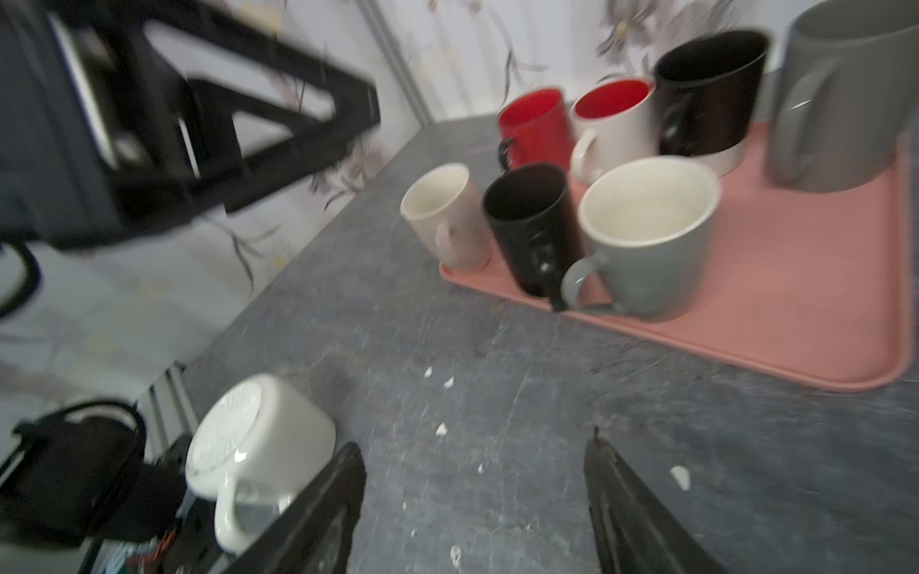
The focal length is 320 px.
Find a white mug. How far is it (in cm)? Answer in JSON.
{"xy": [263, 443], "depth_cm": 25.7}
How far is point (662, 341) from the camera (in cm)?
25.2
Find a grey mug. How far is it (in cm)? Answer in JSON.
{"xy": [850, 72], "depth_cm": 21.2}
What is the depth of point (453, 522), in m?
0.239
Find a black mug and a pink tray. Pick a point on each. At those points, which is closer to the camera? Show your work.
Black mug: pixel (518, 198), depth: about 32.8 cm
Pink tray: pixel (802, 307), depth: about 22.8 cm
Depths: 22.8 < 32.8
Closer to the camera: pink tray
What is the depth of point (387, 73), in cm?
77.6
